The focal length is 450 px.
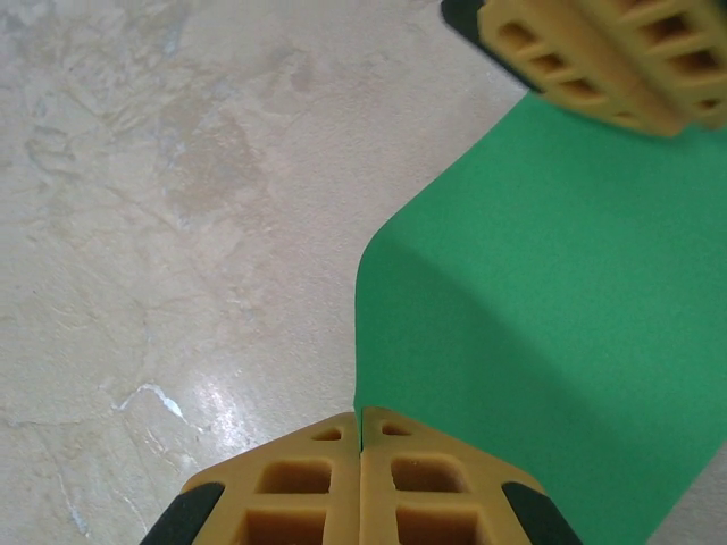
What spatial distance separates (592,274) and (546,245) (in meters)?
0.015

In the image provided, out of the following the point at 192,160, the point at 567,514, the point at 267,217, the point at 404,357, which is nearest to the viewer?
the point at 567,514

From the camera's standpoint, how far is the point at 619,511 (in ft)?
0.354

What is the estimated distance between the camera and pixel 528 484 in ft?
0.209

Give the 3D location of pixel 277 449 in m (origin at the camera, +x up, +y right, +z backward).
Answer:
(-0.030, -0.014, -0.074)

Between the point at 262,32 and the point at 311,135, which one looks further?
the point at 262,32

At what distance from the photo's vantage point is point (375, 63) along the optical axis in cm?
17.9

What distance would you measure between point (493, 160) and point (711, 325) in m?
0.076

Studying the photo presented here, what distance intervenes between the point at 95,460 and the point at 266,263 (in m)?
0.089

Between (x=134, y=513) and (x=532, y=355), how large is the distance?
13.4 cm

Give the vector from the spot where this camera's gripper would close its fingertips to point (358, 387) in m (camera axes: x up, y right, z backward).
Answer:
(-0.002, -0.001, -0.043)

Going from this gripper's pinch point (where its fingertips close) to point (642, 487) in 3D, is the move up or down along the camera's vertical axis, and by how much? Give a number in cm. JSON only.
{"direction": "down", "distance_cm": 1.9}

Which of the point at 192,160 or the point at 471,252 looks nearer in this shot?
the point at 471,252

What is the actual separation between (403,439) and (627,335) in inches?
3.01

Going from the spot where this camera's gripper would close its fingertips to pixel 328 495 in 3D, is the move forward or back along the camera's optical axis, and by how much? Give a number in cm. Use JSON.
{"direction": "back", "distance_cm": 3.3}

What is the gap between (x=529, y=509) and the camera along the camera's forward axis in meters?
0.057

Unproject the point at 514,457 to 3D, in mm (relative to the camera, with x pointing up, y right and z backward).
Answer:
(-50, 41, -118)

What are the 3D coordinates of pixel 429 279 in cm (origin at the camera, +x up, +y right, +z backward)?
(-0.3, 2.2, -14.2)

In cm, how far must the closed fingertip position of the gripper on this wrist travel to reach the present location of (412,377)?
4.2

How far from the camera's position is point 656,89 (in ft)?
0.352

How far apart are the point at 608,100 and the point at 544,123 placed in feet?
0.106

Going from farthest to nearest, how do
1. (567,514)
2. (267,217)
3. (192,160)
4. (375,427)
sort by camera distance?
(192,160), (267,217), (567,514), (375,427)

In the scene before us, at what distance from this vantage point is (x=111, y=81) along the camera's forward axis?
0.727 ft

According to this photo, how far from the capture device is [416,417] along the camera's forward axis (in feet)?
0.423

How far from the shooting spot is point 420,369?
0.134m

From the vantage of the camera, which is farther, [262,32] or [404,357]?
[262,32]

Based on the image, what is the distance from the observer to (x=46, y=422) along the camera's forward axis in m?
0.164
